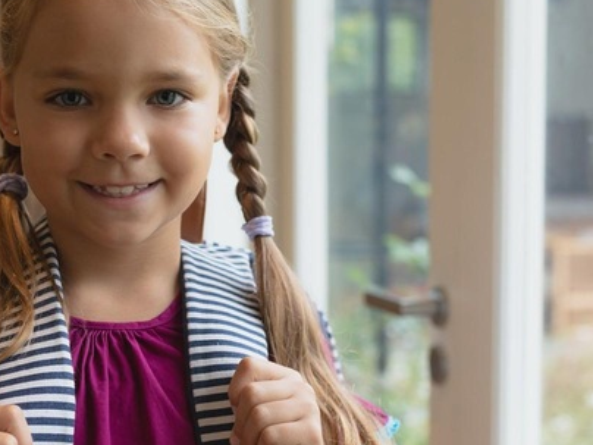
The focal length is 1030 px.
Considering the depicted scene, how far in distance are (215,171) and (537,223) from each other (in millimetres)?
796

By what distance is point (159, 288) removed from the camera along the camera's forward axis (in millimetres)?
893

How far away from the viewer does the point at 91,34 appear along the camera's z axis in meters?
0.78

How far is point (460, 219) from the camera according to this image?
1249 mm

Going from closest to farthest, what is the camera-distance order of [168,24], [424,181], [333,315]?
1. [168,24]
2. [424,181]
3. [333,315]

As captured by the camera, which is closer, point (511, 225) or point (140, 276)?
point (140, 276)

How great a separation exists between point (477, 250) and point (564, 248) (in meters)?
0.13

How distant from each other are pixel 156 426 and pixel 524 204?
544 mm

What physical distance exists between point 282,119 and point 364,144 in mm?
158

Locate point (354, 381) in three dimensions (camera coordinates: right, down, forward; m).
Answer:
(0.09, 0.25, 1.65)

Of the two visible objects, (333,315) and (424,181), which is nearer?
(424,181)

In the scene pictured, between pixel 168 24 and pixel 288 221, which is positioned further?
pixel 288 221

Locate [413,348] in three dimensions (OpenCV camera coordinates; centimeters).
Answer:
(17, 19, 154)

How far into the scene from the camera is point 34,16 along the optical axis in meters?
0.81

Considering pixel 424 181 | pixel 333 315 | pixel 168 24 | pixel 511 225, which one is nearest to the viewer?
pixel 168 24

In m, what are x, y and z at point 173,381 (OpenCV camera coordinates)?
(-0.10, 0.13, 0.85)

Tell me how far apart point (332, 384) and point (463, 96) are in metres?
0.46

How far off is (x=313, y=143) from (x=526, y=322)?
58 cm

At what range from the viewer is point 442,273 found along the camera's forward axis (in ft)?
4.25

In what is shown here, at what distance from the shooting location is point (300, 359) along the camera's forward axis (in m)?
0.89

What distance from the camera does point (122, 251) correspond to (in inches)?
34.3

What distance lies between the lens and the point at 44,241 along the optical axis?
879 mm

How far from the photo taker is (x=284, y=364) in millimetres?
885
